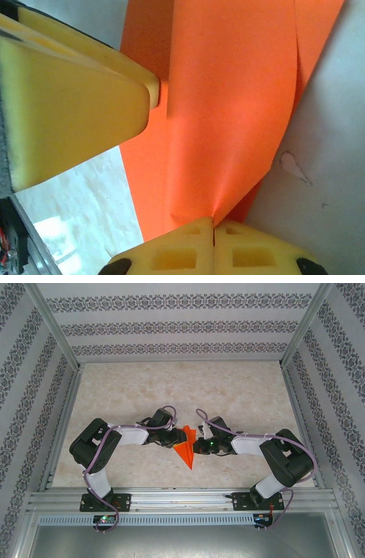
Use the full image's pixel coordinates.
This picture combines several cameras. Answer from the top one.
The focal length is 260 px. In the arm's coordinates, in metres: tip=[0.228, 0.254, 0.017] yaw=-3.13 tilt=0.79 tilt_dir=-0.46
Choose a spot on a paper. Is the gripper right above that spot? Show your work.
Paper: pixel (231, 91)
Spot straight below the gripper: (226, 223)
Error right in the image ≈ 0.007 m
Error up in the image ≈ 0.049 m
Image right, in the arm's axes = (cos(yaw), sin(yaw)) = (cos(-3.13), sin(-3.13)) = (-1.000, -0.012)
Image up, in the arm's axes = (-sin(yaw), cos(yaw)) = (0.012, -1.000)
Move = error right × image right + error up × image up = 0.007 × (-1.000, -0.012) + 0.049 × (0.012, -1.000) = (-0.006, -0.049) m
New position = tip + move = (0.228, 0.254) + (-0.006, -0.049) = (0.222, 0.205) m
Distance to move = √((-0.006)² + (-0.049)²) = 0.049 m
Lined up (within 0.02 m)? 0.049 ≥ 0.02, so no
